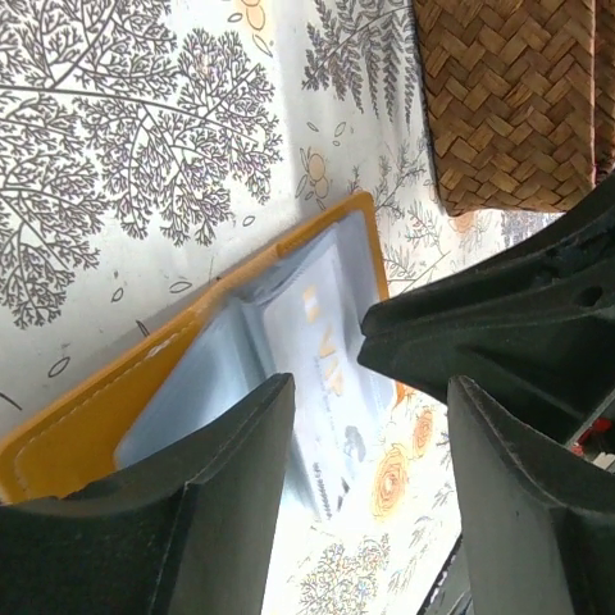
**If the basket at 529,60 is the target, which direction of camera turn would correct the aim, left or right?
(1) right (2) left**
(1) right

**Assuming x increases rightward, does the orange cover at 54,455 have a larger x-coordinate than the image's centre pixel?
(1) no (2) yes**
(1) no

